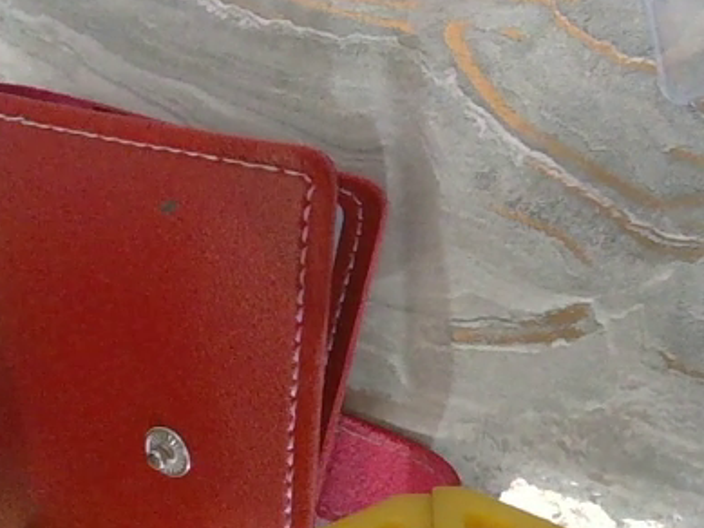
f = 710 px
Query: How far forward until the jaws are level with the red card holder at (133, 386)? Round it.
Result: 2 centimeters
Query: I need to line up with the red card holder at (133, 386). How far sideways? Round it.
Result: left by 5 centimeters
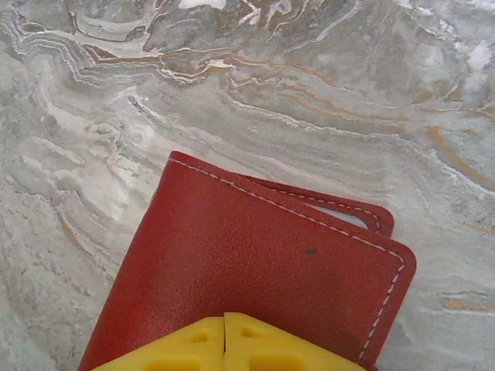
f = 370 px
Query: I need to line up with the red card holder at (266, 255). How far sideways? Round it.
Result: right by 1 centimeter
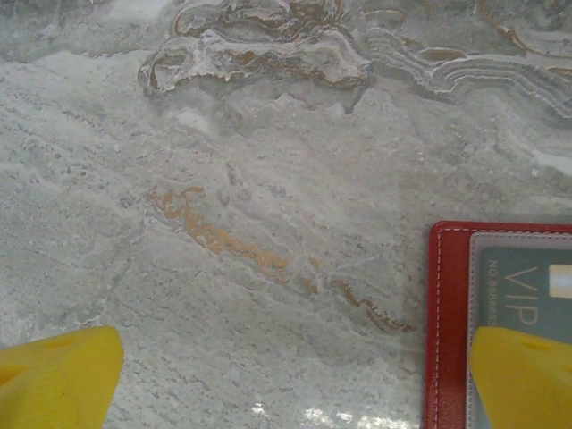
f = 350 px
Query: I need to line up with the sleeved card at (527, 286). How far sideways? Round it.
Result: right by 8 centimeters
